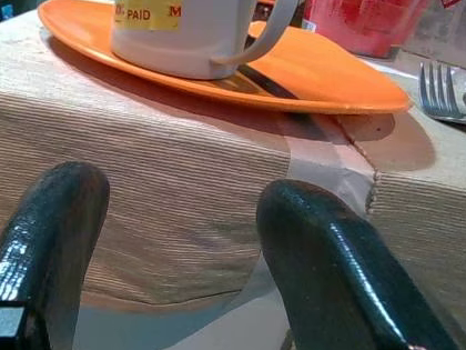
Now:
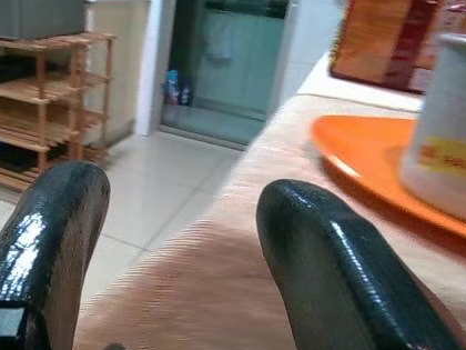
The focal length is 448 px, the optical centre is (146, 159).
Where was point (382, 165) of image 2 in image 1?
[100, 34]
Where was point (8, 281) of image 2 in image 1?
on the gripper
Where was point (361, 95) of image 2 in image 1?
hidden
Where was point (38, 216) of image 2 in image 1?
on the gripper
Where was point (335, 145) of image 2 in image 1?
[60, 17]
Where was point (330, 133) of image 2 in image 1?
[57, 12]
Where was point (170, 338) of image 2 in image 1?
out of view
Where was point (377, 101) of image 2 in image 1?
hidden
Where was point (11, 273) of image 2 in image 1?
on the gripper
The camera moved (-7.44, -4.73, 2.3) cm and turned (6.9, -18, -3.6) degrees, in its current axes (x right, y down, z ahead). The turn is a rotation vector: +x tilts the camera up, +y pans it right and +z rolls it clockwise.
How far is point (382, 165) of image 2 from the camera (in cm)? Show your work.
Same point in image 1: (100, 34)
Lens distortion: small
Without the rotation = (100, 34) rotated by (-6.9, 18, 3.6) degrees = (248, 91)
Parallax in x = 248 - 382 = -134 px
Pixels from centre = 248 - 146 = 102 px
Depth = (focal length * move right - pixels from centre * move ahead) / parallax = (448 * (-7.44) - 102 * 2.3) / (-134) = (-3333.12 - 234.6) / (-134) = -3567.72 / (-134) = 26.6 cm
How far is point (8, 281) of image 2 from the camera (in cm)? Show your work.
Same point in image 1: it moves with the camera, so can't triangulate
Estimated depth ~ 6.3 cm
